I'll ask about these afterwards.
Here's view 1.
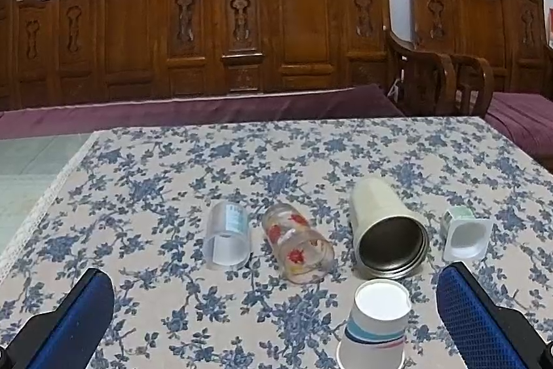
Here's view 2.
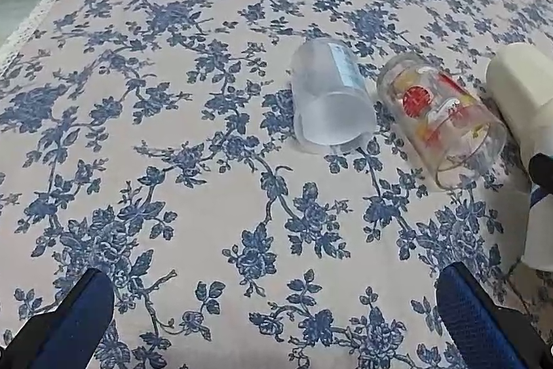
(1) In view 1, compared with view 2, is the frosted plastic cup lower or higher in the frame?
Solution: lower
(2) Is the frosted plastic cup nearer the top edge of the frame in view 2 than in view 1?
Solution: yes
